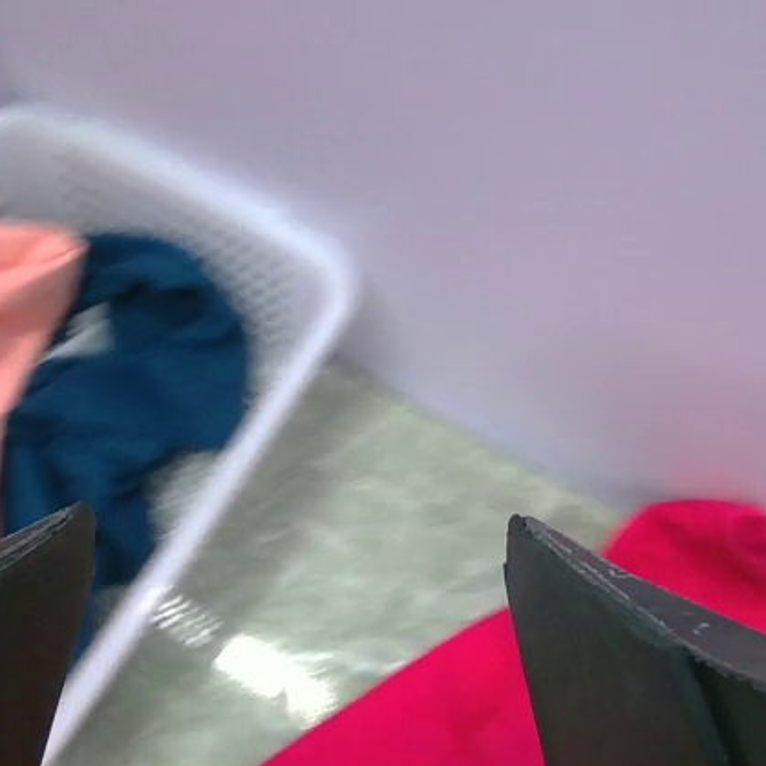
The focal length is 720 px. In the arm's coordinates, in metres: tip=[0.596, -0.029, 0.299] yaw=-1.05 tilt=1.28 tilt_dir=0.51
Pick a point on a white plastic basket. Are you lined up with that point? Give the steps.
White plastic basket: pixel (30, 163)
Spot straight below the gripper: (304, 665)
Gap right in the image ~ -0.176 m
Gap up in the image ~ 0.283 m
Image right, in the arm's axes = (cos(yaw), sin(yaw)) = (cos(-1.05), sin(-1.05)) = (0.498, -0.867)
Image up, in the arm's axes = (-sin(yaw), cos(yaw)) = (0.867, 0.498)
Move = gap right * image right + gap up * image up = -0.176 * (0.498, -0.867) + 0.283 * (0.867, 0.498) = (0.158, 0.294) m
Goal = tip + move = (0.596, -0.029) + (0.158, 0.294) = (0.754, 0.265) m
Length of the move = sqrt(0.158**2 + 0.294**2) = 0.334 m
Lined up (within 0.02 m)? 0.334 >= 0.02, so no
